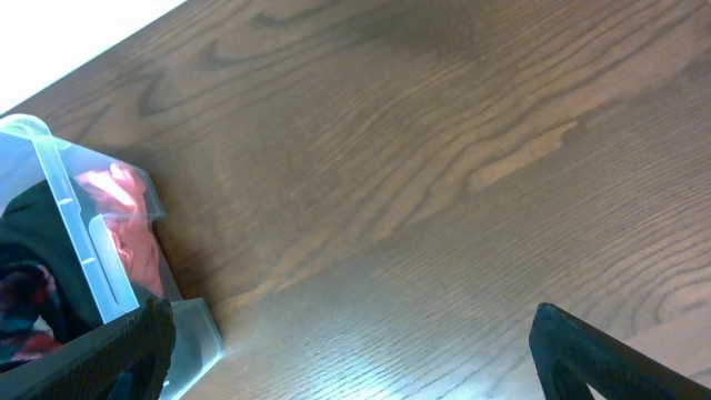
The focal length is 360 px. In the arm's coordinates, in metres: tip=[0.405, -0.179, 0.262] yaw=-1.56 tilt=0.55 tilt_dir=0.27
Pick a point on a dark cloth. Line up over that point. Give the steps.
Dark cloth: at (36, 239)
Spot straight below the gripper: (395, 262)
Offset right in the picture ≈ -0.310 m
Offset up in the picture ≈ 0.019 m
Picture right, in the arm's axes = (cos(yaw), sin(yaw)) = (cos(-1.56), sin(-1.56)) = (0.011, -1.000)
Picture up, in the arm's axes = (-sin(yaw), cos(yaw)) = (1.000, 0.011)
Move = offset right · picture right + offset up · picture up = -0.310 · (0.011, -1.000) + 0.019 · (1.000, 0.011) = (0.016, 0.310) m
New position = tip + move = (0.405, -0.179) + (0.016, 0.310) = (0.421, 0.131) m
Length of the move = √(0.016² + 0.310²) = 0.310 m
Lined up before the move (within 0.02 m)? 0.310 ≥ 0.02, so no
